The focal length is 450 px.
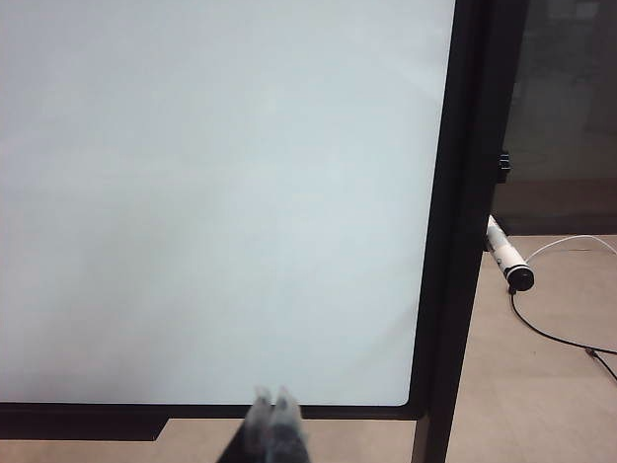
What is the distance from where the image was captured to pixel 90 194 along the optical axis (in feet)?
1.052

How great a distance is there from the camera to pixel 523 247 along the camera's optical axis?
2164 mm

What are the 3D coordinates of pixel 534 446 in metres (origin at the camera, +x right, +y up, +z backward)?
(0.576, -0.548, -1.140)

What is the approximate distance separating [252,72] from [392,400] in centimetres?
29.5

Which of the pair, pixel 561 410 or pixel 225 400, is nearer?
pixel 225 400

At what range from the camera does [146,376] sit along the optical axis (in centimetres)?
39.3

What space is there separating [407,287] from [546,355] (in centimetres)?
136.1

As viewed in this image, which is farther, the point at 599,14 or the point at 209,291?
the point at 599,14

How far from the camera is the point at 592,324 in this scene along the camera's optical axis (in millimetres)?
1621

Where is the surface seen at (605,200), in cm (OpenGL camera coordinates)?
(147.6, 15.2, -222.3)

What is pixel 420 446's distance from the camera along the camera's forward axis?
0.422 meters

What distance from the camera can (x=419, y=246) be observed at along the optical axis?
0.331m

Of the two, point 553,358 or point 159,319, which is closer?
point 159,319

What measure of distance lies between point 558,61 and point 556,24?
0.502 feet

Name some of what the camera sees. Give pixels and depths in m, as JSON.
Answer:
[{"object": "pen", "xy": [505, 256], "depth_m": 0.293}, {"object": "dark panel", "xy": [576, 104], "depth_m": 1.996}]

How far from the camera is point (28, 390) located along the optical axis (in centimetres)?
40.4

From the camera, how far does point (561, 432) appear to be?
3.868 ft

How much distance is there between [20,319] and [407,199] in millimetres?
322
